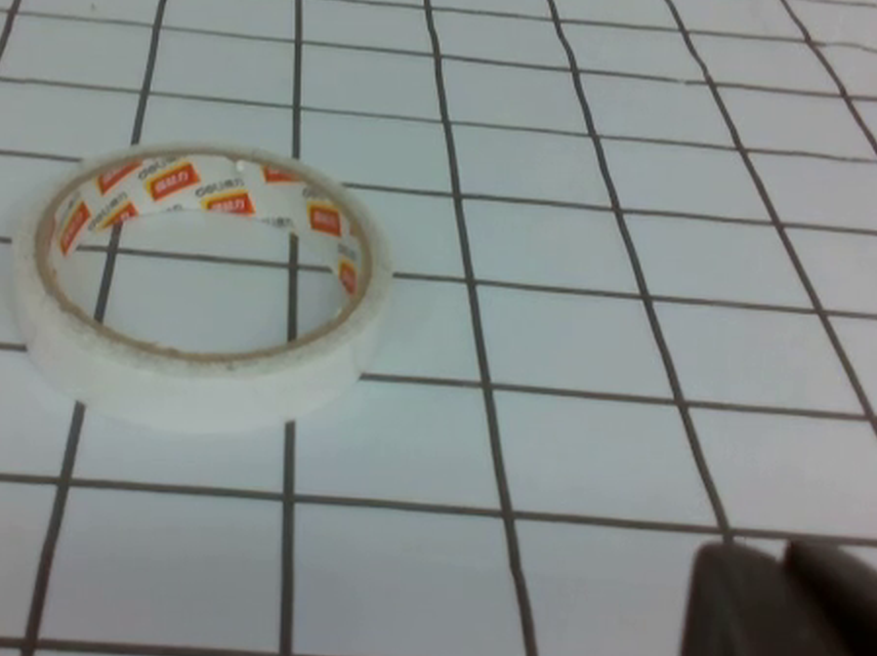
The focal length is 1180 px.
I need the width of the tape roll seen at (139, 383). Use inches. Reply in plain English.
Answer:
To fit around the tape roll seen at (139, 383), the fingers should spread 3.6 in.
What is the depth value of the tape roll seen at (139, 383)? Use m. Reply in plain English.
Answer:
The tape roll seen at (139, 383) sits 0.265 m from the camera.
